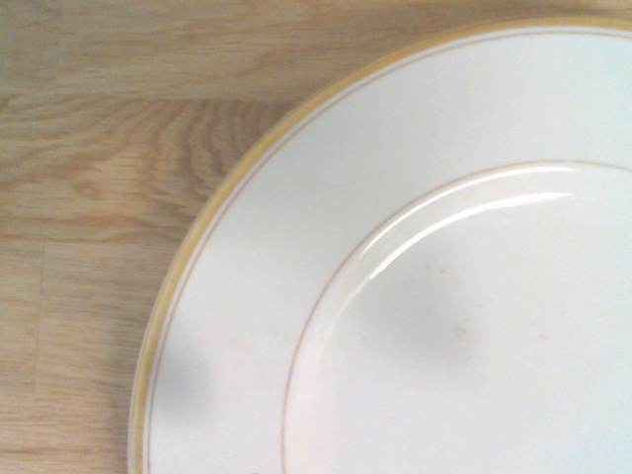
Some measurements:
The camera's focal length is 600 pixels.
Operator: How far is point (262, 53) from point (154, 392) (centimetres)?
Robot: Roughly 11 cm
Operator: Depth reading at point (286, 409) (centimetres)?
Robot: Roughly 18 cm
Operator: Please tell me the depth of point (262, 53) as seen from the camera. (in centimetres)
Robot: Roughly 20 cm
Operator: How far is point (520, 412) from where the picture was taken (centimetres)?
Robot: Roughly 19 cm
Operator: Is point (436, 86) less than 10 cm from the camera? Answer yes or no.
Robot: No
